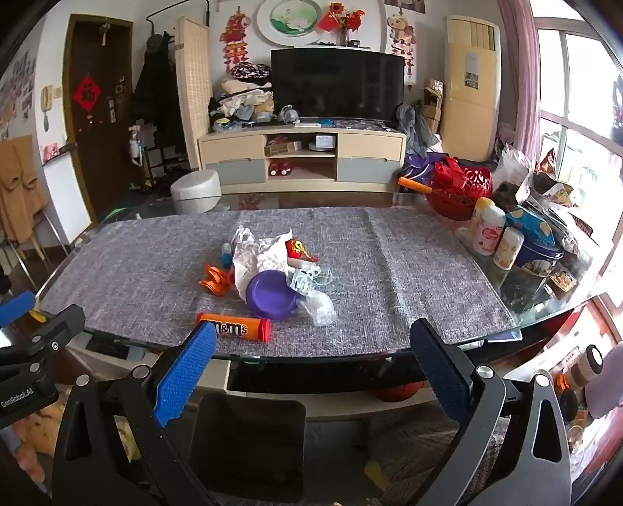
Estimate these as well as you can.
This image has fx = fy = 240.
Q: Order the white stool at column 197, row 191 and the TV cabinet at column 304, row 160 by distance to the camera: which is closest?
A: the white stool
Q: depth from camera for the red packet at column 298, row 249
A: 16.5 inches
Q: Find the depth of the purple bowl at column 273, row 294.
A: 12.7 inches
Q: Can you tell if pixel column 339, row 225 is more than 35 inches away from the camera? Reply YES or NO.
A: NO
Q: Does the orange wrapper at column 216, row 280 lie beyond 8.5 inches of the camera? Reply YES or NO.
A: YES
